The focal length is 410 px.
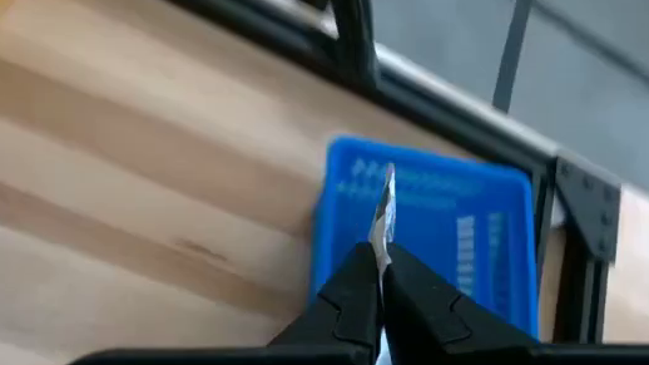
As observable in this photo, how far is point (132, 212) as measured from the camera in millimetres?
201

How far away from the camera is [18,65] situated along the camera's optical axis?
0.20m

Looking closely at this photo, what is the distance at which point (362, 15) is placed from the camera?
219 mm

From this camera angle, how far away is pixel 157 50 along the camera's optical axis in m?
0.22

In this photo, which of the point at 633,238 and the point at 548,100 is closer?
the point at 633,238

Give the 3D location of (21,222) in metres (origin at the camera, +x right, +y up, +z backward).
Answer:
(-0.135, -0.018, -0.186)

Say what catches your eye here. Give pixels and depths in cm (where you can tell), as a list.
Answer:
- thin white packet (382, 207)
- blue bin (485, 233): 22.6 cm

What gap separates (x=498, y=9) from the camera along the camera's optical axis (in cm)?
152.6

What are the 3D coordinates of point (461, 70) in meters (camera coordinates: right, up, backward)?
(0.479, 0.388, -1.396)

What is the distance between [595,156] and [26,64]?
175.8 cm

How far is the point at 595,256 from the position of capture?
0.26m

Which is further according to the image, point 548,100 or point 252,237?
point 548,100

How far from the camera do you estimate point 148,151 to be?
21.1 cm

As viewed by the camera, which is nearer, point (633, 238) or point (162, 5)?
point (162, 5)

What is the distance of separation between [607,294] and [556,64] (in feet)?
5.20

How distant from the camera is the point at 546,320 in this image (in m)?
0.26

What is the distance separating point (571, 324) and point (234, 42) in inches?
10.65

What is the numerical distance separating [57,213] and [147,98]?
7.1cm
